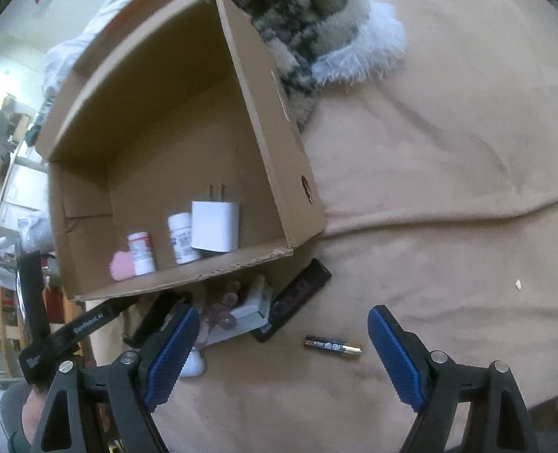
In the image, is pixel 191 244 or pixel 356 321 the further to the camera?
pixel 191 244

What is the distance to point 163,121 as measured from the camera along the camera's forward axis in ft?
0.803

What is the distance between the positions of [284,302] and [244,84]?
0.148 metres

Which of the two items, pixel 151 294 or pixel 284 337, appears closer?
pixel 284 337

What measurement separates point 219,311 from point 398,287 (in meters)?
0.125

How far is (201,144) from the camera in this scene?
0.228m

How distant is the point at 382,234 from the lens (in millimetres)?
165

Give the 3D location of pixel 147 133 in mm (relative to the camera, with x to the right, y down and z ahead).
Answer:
(-164, -118, 255)

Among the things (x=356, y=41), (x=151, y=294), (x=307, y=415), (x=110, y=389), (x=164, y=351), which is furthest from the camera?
(x=151, y=294)

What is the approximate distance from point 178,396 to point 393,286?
246mm

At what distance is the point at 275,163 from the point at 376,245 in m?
0.101

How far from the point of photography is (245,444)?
0.527ft

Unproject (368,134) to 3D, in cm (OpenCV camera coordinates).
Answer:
(7.5, -7.9, 18.6)

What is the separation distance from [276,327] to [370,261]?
3.44 inches

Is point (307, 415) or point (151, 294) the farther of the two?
point (151, 294)

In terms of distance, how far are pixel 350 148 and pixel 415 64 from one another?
12.7cm

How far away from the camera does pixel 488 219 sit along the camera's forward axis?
128 millimetres

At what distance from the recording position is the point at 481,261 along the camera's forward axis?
12.7 centimetres

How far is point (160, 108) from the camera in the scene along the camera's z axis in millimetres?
226

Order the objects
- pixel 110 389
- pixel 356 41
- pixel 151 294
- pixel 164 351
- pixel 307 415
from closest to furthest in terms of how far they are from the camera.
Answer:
pixel 110 389
pixel 164 351
pixel 307 415
pixel 356 41
pixel 151 294

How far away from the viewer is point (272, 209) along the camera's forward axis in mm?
205

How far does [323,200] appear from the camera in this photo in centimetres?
18.9

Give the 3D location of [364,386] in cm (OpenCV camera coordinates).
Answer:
(6.2, 11.6, 14.1)
